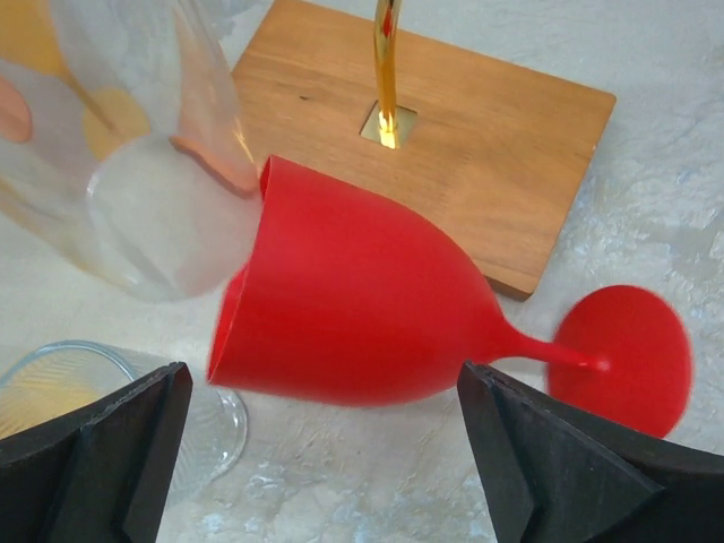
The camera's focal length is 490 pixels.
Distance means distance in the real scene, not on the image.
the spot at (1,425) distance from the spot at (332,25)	10.6 inches.
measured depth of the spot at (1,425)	6.3 inches.
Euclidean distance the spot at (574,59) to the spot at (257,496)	12.0 inches.
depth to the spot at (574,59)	11.8 inches.
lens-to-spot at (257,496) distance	9.9 inches.
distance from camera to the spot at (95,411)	3.8 inches.
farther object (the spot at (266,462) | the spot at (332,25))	The spot at (332,25).
